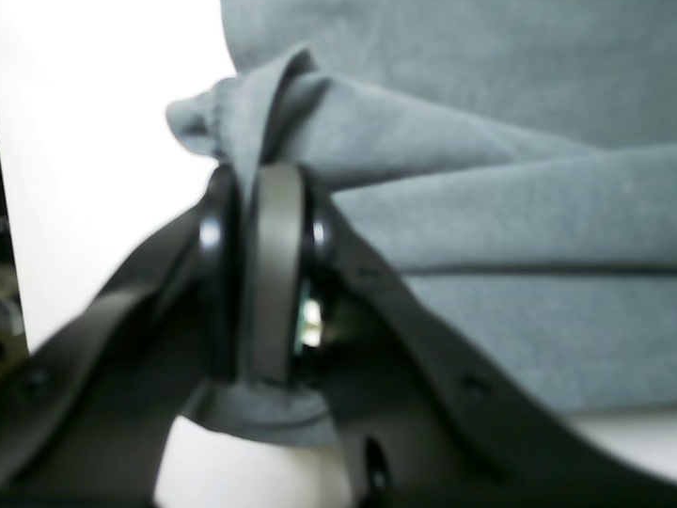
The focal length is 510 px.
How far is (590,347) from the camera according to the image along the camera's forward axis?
0.162m

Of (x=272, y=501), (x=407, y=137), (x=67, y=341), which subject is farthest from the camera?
(x=272, y=501)

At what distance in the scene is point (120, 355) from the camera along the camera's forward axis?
6.7 centimetres

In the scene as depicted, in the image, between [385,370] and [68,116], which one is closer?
[385,370]

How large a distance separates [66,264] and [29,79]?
0.322 feet

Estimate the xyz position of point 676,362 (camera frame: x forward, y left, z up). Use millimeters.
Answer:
(158, -92, -30)

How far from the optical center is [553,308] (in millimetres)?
162

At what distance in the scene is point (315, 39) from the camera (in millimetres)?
189

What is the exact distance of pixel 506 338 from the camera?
0.164m

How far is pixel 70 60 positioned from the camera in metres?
0.227

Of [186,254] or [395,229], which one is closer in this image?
[186,254]

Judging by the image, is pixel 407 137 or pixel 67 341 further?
pixel 407 137

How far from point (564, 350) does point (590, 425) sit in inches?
1.09

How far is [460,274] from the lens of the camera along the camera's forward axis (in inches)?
6.48

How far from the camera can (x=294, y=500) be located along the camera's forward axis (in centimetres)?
21.8

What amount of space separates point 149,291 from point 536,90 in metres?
0.146

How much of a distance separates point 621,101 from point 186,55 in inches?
6.20

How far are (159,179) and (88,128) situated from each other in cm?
4.9

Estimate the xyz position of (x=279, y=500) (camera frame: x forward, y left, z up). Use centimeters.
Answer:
(22.1, 2.6, -10.5)

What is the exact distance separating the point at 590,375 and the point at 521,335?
2.2 cm

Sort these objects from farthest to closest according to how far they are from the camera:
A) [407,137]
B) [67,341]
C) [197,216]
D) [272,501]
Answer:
[272,501] → [407,137] → [197,216] → [67,341]

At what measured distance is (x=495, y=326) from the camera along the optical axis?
0.540ft

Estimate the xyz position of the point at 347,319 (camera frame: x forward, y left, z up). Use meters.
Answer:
(0.089, -0.001, -0.011)
